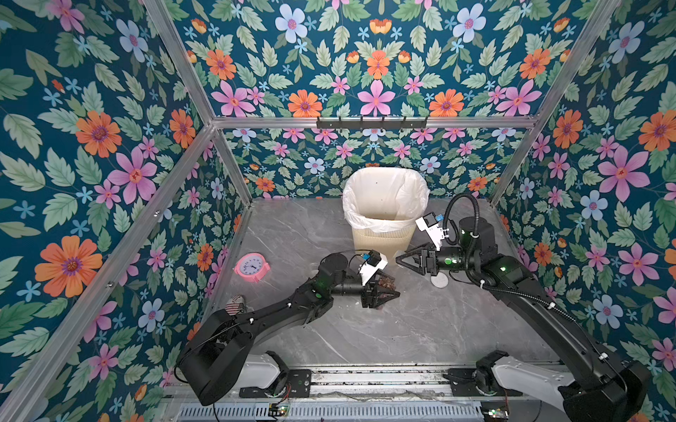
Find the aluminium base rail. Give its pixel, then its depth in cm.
(337, 393), 73.6 cm
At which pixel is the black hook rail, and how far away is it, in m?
(339, 123), 0.935 m
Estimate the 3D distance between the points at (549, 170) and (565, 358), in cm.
71.7
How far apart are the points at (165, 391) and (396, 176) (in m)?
0.969
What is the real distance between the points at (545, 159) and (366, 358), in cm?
94.5
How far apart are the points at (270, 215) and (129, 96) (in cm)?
63.2
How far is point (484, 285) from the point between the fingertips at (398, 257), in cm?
21.4
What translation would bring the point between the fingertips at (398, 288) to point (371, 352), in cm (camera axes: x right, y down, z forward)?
-7.0, 22.5, 9.9
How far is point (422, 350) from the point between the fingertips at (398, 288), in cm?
26.5
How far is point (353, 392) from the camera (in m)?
0.738
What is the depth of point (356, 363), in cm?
80.3
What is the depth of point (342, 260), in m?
0.632
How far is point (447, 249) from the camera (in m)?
0.612
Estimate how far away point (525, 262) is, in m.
1.061
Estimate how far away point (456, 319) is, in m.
0.875
